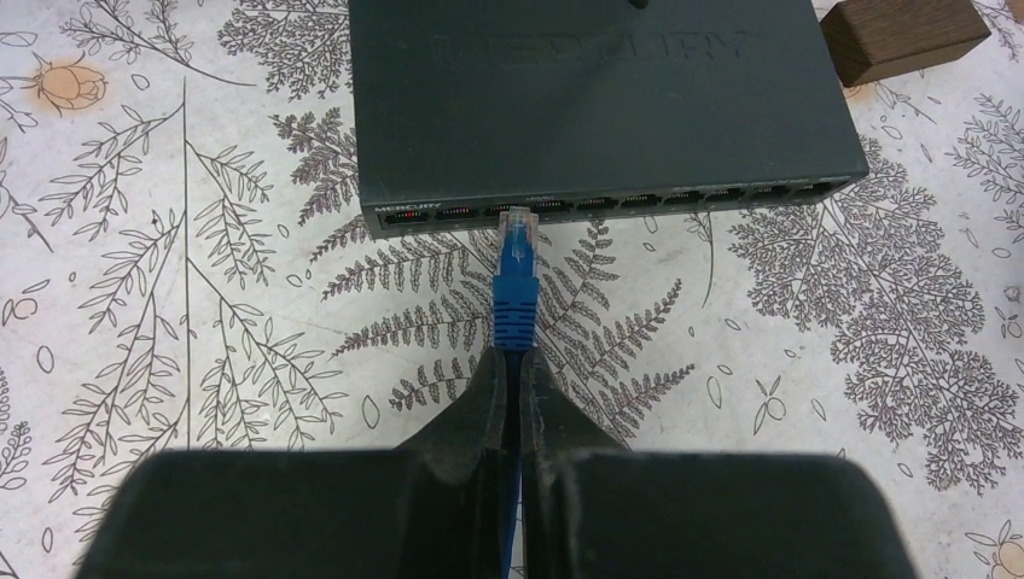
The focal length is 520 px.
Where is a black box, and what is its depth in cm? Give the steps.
Location: (581, 109)
Endpoints: (356, 119), (840, 90)
Size in the image = √((840 − 356)² + (119 − 90)²) = 485 px
Physical size ≈ 15.3 cm
Distance from the camera = focal length × physical size ÷ size in the image = 520 × 15.3 ÷ 485 = 16.4 cm
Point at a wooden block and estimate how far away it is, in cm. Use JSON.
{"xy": [890, 36], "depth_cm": 19.6}
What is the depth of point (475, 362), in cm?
15.7
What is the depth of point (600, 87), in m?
0.157
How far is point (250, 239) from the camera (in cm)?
15.9
